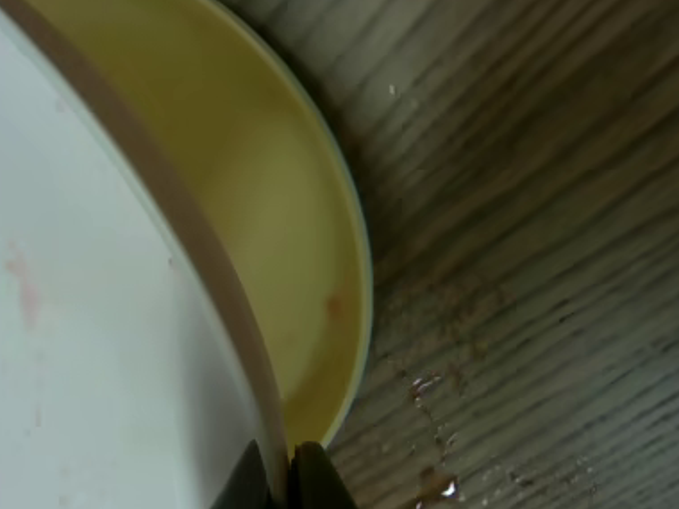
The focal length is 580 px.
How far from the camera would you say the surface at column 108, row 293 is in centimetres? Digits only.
9.9
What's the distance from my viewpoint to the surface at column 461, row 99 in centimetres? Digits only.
15.7
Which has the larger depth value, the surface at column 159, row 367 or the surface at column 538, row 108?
surface at column 538, row 108
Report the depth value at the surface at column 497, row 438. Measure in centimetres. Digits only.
18.4
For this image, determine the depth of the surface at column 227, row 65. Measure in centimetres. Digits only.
15.4
